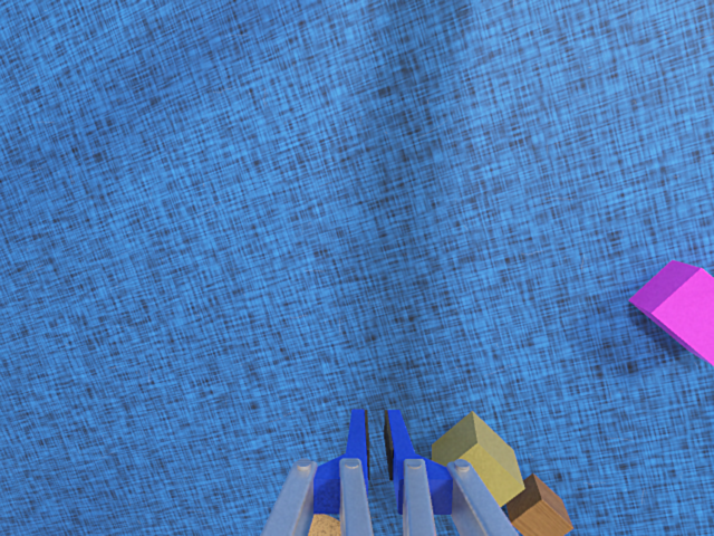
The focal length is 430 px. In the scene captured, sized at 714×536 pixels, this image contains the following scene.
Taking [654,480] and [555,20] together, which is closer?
[555,20]

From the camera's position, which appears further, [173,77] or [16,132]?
[16,132]

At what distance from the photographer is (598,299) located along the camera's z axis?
0.981 ft

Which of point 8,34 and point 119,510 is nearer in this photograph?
point 8,34

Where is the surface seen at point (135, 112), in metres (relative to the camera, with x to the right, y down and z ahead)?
(-0.175, -0.123, 0.337)

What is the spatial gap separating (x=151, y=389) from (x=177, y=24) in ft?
0.984

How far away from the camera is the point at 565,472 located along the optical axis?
0.324 m

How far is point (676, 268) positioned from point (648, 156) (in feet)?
0.244

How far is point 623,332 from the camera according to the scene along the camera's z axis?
0.300 meters

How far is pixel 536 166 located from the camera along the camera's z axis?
29.2 centimetres

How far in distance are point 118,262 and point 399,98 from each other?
26.7 cm

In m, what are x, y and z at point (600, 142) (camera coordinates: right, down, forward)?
(0.161, -0.083, 0.282)

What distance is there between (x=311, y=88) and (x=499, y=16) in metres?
0.134

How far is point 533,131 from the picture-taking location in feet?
0.945

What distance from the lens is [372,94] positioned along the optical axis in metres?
0.303

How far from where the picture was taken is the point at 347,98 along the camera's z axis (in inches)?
12.06

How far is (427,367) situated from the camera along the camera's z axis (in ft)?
1.082

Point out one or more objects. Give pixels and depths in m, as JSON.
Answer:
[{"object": "cube", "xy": [482, 456], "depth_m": 0.288}, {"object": "block", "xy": [682, 306], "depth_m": 0.260}]
